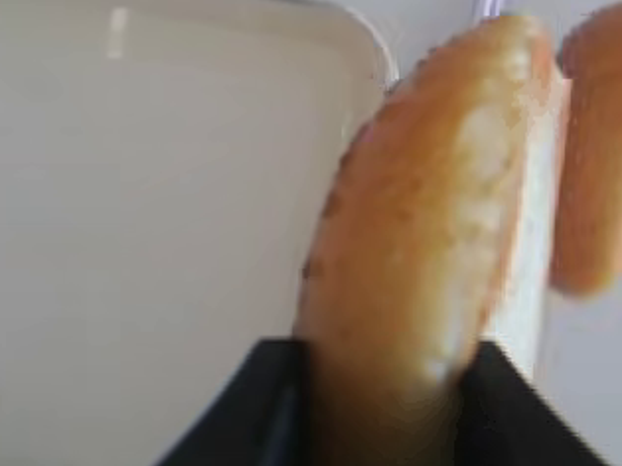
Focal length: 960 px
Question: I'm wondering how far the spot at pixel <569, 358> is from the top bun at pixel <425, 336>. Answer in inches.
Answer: About 9.4 inches apart.

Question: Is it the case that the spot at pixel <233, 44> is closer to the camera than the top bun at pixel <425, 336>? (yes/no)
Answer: no

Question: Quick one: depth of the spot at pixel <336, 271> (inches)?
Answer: It's about 4.5 inches away.

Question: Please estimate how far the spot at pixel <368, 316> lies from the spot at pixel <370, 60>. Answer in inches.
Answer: It's about 9.6 inches.

